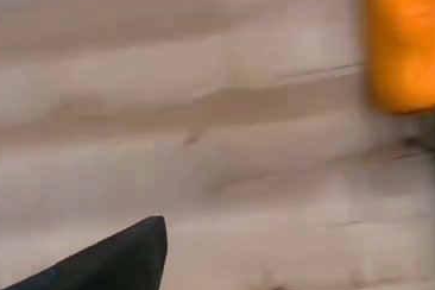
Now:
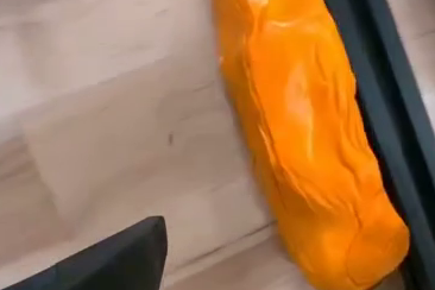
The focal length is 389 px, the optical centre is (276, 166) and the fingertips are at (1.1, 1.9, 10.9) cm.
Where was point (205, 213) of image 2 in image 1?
[315, 44]
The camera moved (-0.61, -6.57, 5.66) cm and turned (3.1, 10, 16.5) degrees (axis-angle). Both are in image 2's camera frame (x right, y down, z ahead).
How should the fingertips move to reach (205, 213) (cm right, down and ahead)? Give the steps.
Match in image 1: (315, 44)
Lens distortion: small
Corrected for the turn = (315, 44) rotated by (-3.1, -10, -16.5) degrees = (215, 70)
Disparity in y = 70 − 213 = -143 px
Pixels from centre = 70 − 166 = -96 px
Depth = (focal length × move down − pixels from centre × move ahead) ÷ disparity = (389 × (-6.57) − (-96) × 5.66) ÷ (-143) = (-2555.73 − (-543.36)) ÷ (-143) = -2012.37 ÷ (-143) = 14.1 cm
Right of the camera = (x − centre x) × depth ÷ focal length = (205 − 276) × 14.1 ÷ 389 = -2.6 cm
Down from the camera = (y − centre y) × depth ÷ focal length = (213 − 166) × 14.1 ÷ 389 = 1.7 cm
From the fingertips = (right, down, depth) − fingertips = (-2.6, 1.7, 14.1) − (1.1, 1.9, 10.9) = (-3.7, -0.2, 3.2) cm
If I closed now, would that point be between the fingertips? no
